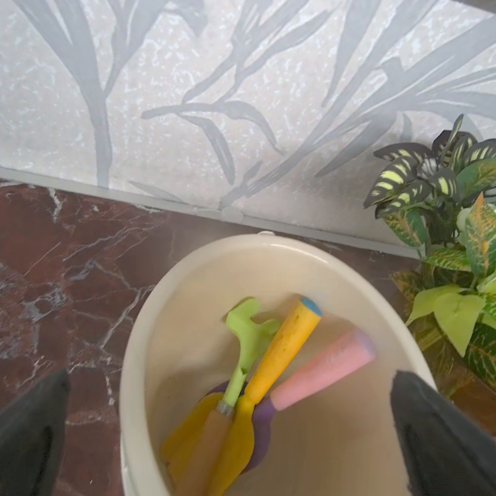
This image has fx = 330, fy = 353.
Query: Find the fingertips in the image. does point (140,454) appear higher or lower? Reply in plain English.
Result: Point (140,454) is lower in the image.
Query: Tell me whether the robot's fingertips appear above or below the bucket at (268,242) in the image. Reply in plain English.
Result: The robot's fingertips appear below the bucket at (268,242) in the image.
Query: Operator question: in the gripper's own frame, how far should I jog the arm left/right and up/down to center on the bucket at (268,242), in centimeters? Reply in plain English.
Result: It's 3.6 centimetres to the right and 7.2 centimetres down in the gripper's frame.
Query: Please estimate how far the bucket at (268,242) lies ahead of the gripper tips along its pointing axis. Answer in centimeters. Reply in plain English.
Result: Roughly 18.4 centimetres.
